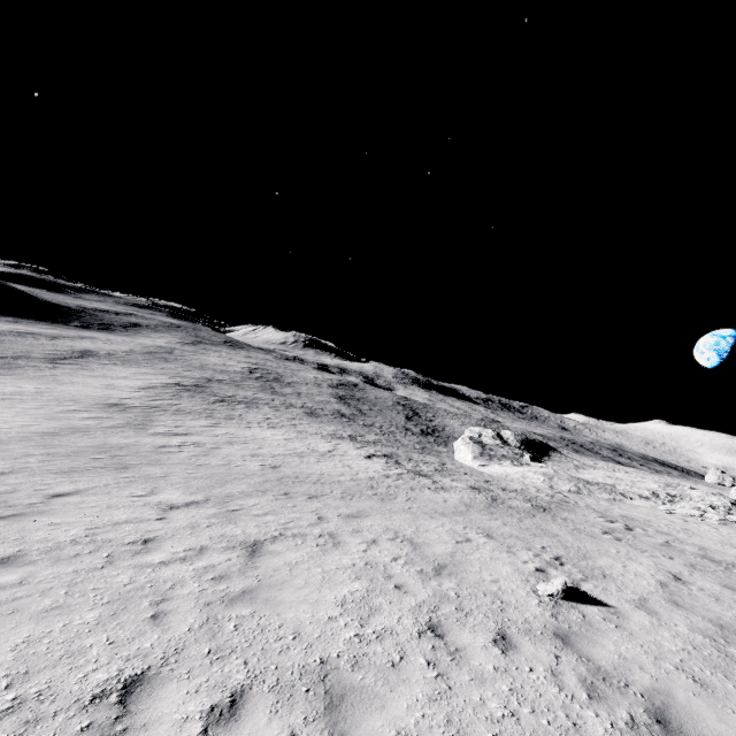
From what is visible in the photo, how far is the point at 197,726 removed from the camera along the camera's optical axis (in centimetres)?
363

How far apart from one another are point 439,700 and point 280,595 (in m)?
3.03

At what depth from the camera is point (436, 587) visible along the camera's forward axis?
24.1ft

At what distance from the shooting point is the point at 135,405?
33625mm

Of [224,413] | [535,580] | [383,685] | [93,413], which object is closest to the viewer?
[383,685]

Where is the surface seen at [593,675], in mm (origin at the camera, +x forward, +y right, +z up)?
(5195, 3190, -4343)

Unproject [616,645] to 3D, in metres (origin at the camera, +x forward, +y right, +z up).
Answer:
(6.05, 4.09, -4.56)

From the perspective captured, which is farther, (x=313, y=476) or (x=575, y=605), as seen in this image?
(x=313, y=476)

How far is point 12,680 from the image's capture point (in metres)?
3.87

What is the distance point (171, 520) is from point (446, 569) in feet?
21.7

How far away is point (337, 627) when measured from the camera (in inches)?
219

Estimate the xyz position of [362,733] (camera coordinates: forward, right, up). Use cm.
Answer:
(379, -5, -376)

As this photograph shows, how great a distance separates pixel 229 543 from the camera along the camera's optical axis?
8094 mm

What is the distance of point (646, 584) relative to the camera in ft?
29.6

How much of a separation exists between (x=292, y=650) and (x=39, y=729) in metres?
2.57

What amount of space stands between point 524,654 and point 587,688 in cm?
82

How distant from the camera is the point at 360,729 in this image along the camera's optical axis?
3.82 meters

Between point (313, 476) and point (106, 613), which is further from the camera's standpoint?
point (313, 476)

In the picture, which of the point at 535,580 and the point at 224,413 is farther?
the point at 224,413

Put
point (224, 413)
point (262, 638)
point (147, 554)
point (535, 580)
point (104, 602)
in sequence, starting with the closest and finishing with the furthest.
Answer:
1. point (262, 638)
2. point (104, 602)
3. point (147, 554)
4. point (535, 580)
5. point (224, 413)

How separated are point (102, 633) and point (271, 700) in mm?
2486

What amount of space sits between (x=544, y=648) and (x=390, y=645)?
2.49 m

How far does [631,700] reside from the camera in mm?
4770
